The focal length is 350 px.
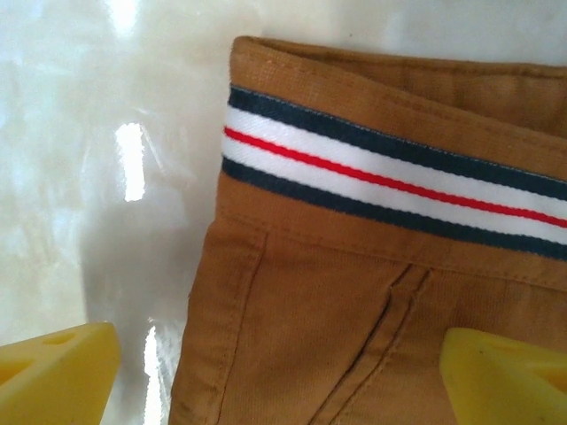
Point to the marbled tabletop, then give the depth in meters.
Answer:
(81,177), 0.095 meters

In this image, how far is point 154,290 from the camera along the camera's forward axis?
10.4cm

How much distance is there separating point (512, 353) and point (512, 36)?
0.077 meters

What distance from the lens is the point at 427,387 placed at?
0.100 m

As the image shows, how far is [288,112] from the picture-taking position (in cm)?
8.4

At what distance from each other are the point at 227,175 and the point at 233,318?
0.126 feet

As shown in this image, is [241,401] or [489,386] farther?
[241,401]

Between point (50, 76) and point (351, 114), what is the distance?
0.252 feet

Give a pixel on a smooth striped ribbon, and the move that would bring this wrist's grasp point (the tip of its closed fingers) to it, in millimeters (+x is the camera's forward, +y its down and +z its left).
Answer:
(390,181), offset (-5, -43, -28)

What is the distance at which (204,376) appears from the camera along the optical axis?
9.8cm

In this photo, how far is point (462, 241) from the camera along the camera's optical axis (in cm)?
9.3

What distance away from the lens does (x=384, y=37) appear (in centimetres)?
8.7

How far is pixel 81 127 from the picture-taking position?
0.091 meters

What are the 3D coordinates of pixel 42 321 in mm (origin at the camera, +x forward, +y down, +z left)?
(106, 33, 72)

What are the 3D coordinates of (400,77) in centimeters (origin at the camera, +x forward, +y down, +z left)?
(8.9, -3.5, -3.1)

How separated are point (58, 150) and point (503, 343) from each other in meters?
0.123

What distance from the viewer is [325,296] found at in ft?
0.309
